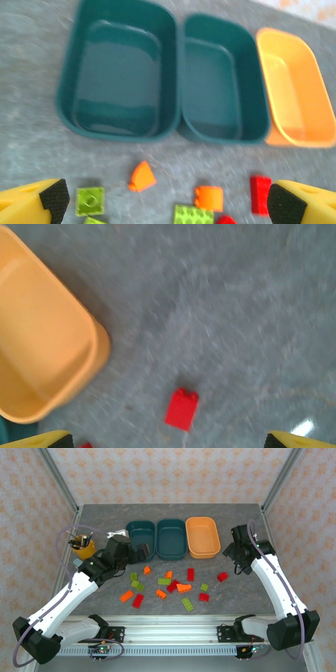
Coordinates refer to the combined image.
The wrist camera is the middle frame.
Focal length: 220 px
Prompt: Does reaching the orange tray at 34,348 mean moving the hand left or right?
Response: left

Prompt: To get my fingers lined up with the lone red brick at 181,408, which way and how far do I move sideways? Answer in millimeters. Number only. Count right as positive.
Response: +16

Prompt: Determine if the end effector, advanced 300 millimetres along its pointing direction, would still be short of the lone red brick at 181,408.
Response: Nope.

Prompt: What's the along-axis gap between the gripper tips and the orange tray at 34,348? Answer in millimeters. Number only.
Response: 234

